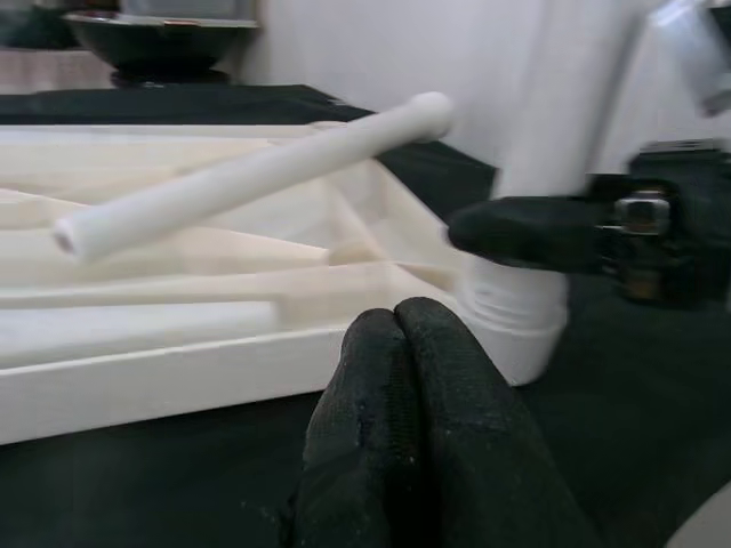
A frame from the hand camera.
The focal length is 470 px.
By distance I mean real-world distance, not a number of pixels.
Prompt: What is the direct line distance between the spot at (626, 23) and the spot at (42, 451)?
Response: 10 in.

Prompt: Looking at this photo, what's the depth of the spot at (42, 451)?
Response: 7 in.

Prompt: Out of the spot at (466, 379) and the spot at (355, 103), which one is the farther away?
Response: The spot at (355, 103).

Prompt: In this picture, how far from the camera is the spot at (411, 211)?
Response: 11 in.

